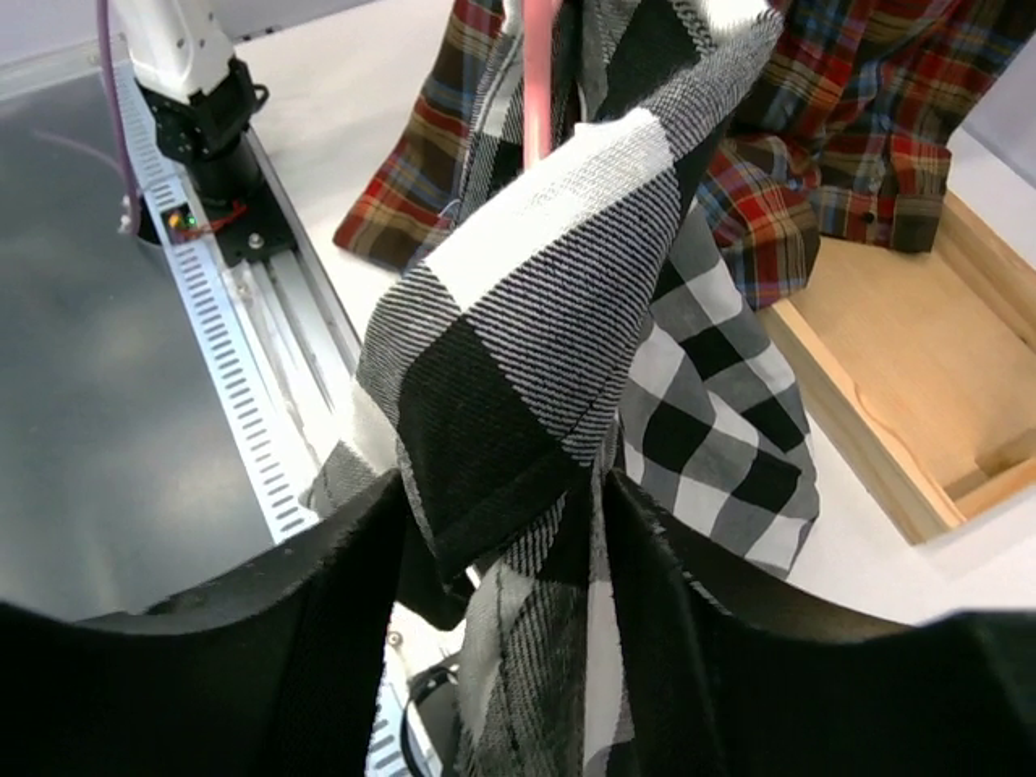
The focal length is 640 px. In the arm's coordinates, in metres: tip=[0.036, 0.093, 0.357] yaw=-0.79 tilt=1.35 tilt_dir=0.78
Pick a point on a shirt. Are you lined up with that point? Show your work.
Shirt: pixel (551, 259)
Where the gripper would land if lowered straight down: (502, 479)
Gap right in the image ≈ 0.006 m
Gap up in the image ≈ 0.009 m
Image right, in the arm's axes = (cos(yaw), sin(yaw)) = (cos(-0.79), sin(-0.79)) = (0.704, -0.710)
Image up, in the arm's axes = (-sin(yaw), cos(yaw)) = (0.710, 0.704)
Move = gap right * image right + gap up * image up = 0.006 * (0.704, -0.710) + 0.009 * (0.710, 0.704) = (0.011, 0.002) m
Goal = tip + move = (0.036, 0.093) + (0.011, 0.002) = (0.047, 0.095) m
Distance to move = sqrt(0.011^2 + 0.002^2) = 0.011 m
Lined up (within 0.02 m)? 0.011 < 0.02, so yes
